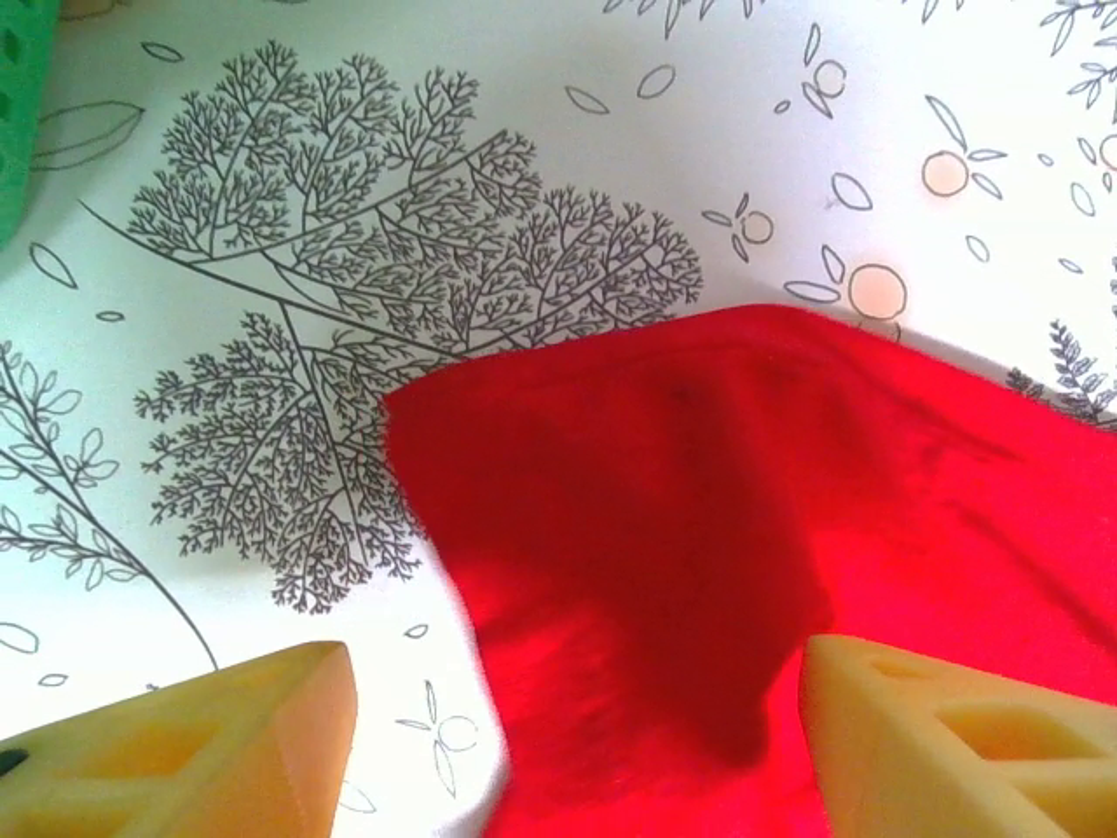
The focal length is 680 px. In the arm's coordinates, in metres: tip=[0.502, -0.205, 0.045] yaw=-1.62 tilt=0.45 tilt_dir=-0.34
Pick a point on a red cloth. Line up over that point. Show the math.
Red cloth: at (653, 505)
Spot straight below the gripper: (559, 620)
Error right in the image: about 0.016 m
Error up in the image: about 0.019 m
Image right, in the arm's axes = (cos(yaw), sin(yaw)) = (cos(-1.62), sin(-1.62)) = (-0.049, -0.999)
Image up, in the arm's axes = (-sin(yaw), cos(yaw)) = (0.999, -0.049)
Move = error right * image right + error up * image up = 0.016 * (-0.049, -0.999) + 0.019 * (0.999, -0.049) = (0.018, -0.017) m
Target = tip + move = (0.502, -0.205) + (0.018, -0.017) = (0.520, -0.222) m
Length of the move = sqrt(0.018^2 + (-0.017)^2) = 0.025 m
Lined up before the move (within 0.02 m)? 0.025 >= 0.02, so no
